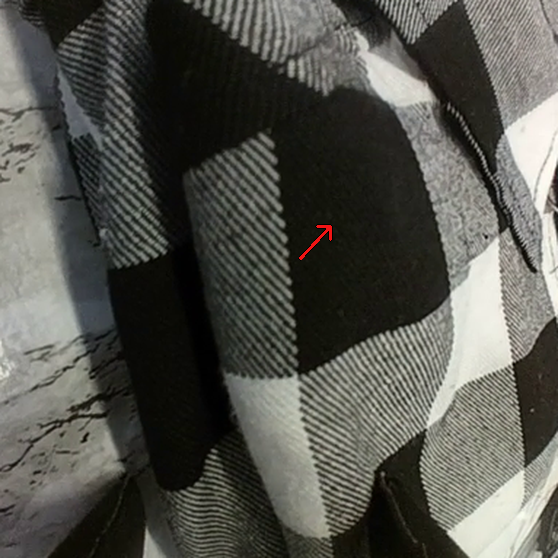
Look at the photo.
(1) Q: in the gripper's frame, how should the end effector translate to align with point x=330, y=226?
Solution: right: 0.9 centimeters; up: 6.3 centimeters
